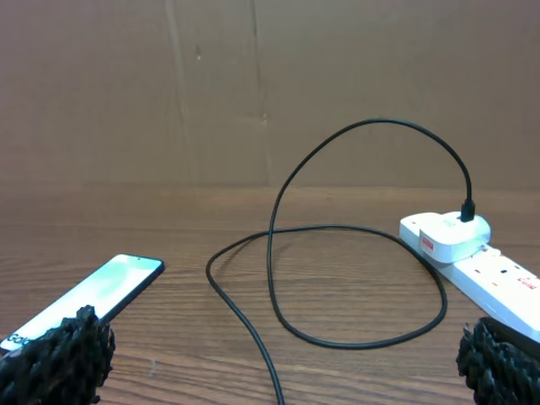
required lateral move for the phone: Left.
